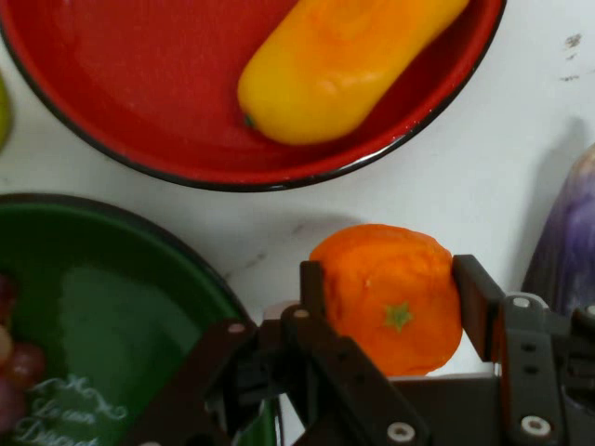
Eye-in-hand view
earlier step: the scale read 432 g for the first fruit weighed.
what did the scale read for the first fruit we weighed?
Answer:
the scale read 432 g.
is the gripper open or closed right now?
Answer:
it's partly open, with a jaw on either side of the round orange fruit.
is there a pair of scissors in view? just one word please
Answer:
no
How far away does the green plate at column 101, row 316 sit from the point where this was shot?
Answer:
10.4 in
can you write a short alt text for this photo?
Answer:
a black gripper around an orange fruit, with a red dish, a green dish and other produce on a white surface.
